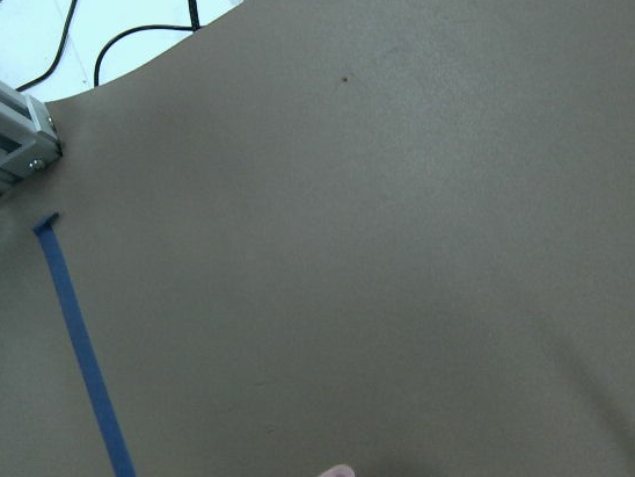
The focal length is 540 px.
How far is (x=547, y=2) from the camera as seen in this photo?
265 mm

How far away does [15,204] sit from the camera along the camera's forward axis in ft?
1.003

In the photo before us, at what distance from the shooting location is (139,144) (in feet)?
0.977

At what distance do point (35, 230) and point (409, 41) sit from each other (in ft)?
0.755

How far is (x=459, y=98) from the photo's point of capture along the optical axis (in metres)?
0.264

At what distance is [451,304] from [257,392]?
3.85 inches

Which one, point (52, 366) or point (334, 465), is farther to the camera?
point (52, 366)

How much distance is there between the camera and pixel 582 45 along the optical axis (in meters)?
0.256

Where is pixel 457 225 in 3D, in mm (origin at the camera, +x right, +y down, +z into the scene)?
(64, -6, 249)

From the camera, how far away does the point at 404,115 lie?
26.8cm

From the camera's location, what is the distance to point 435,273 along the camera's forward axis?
246mm

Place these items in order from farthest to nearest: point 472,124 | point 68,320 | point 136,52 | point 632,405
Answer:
point 136,52 > point 68,320 > point 472,124 > point 632,405

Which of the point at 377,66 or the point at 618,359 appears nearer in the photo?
the point at 618,359

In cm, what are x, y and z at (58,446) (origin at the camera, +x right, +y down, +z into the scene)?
(-13.0, 10.4, 26.7)

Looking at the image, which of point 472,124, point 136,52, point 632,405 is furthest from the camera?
point 136,52

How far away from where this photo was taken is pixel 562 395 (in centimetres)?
22.5

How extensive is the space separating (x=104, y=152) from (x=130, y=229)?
5.0cm

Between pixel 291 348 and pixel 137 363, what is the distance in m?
0.080

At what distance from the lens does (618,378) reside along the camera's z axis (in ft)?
0.727

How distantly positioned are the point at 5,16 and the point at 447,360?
506 millimetres

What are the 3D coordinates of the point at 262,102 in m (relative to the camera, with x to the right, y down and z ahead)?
(-0.030, -0.073, 0.287)

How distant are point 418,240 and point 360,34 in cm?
11.7

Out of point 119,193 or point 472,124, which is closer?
point 472,124
